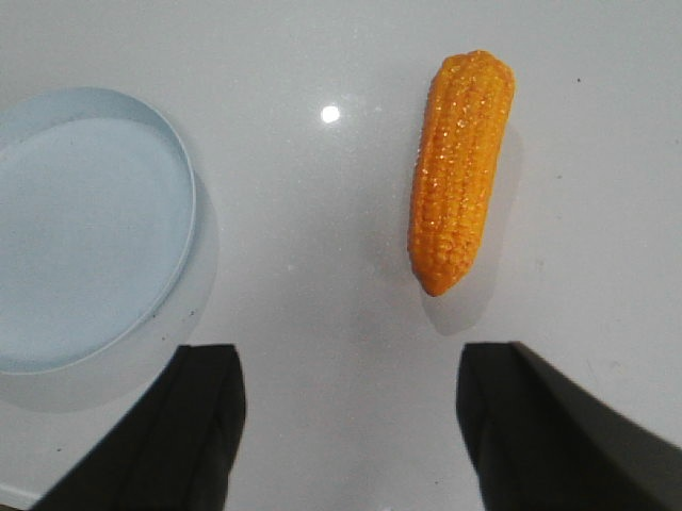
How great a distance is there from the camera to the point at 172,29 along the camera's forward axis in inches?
14.93

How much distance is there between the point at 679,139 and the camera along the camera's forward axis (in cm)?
30.1

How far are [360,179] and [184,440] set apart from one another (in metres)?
0.254

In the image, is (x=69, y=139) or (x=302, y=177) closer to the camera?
(x=302, y=177)

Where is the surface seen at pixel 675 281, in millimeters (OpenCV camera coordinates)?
(178, 20, 279)

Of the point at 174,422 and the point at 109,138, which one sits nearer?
the point at 174,422

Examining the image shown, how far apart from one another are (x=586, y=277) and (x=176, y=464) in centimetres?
26.3

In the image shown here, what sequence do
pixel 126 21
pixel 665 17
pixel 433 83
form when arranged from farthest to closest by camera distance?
pixel 126 21, pixel 665 17, pixel 433 83

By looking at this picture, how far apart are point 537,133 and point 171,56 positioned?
25.2 cm

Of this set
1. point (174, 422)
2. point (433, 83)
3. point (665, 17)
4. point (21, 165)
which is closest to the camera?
point (174, 422)

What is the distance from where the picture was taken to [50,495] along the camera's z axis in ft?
0.231

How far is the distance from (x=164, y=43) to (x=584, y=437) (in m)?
0.380

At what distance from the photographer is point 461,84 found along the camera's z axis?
0.932 feet

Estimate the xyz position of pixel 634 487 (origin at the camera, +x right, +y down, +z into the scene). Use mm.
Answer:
(37, 31, 67)

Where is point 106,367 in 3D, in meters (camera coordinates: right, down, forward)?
(-0.135, 0.073, 0.309)

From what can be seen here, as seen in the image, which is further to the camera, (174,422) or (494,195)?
(494,195)

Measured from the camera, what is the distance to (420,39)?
347mm

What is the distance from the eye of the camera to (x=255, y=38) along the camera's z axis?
0.367 meters

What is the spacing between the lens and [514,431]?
3.38 inches

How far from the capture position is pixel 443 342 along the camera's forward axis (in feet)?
0.940

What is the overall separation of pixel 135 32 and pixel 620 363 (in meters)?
0.378

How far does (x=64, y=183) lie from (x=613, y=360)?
347 millimetres

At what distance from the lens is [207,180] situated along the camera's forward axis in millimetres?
338
